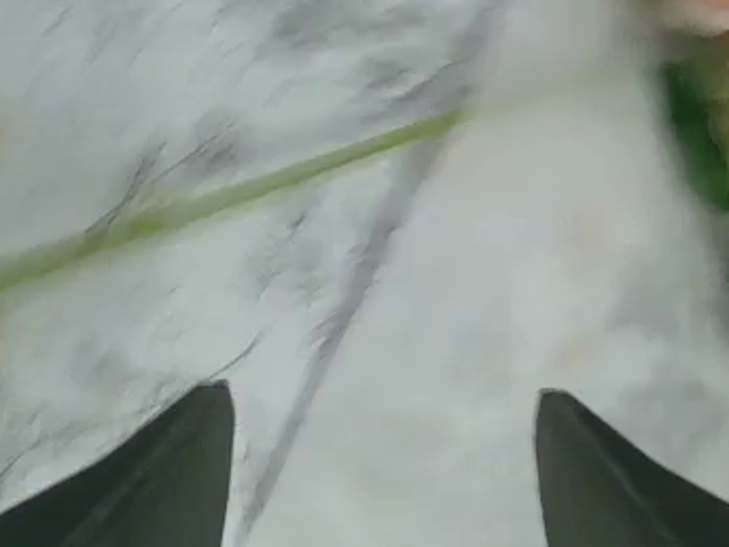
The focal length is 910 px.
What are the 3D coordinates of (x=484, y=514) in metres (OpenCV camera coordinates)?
(0.038, 0.076, 0.285)

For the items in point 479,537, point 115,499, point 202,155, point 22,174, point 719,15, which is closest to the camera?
point 115,499

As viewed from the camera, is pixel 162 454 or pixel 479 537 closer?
pixel 162 454

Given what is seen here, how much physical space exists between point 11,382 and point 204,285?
0.054 m

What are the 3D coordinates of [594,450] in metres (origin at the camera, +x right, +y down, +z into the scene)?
(0.028, 0.022, 0.110)

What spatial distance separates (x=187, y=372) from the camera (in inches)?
9.65

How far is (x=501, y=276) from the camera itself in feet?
0.955

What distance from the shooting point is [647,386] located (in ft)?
1.039

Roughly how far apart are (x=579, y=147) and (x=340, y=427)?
126mm

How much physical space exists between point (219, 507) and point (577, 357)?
0.626ft

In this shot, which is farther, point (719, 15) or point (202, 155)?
point (719, 15)

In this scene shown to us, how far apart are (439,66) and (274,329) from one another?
0.321 feet

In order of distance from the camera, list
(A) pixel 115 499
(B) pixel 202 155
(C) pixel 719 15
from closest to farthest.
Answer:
(A) pixel 115 499 → (B) pixel 202 155 → (C) pixel 719 15

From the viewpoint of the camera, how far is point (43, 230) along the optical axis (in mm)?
230

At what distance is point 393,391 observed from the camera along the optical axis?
0.272m

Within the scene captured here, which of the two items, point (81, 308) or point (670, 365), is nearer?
point (81, 308)

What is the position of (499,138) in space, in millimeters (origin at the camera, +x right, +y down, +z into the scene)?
(44, -43, 294)

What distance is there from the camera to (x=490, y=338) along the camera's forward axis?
0.289 metres

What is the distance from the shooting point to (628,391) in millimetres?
313

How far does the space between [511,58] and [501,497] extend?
0.466 feet

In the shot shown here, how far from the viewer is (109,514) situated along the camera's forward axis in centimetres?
9.2

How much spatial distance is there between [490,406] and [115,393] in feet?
0.382

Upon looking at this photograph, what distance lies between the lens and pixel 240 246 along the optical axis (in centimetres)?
25.3
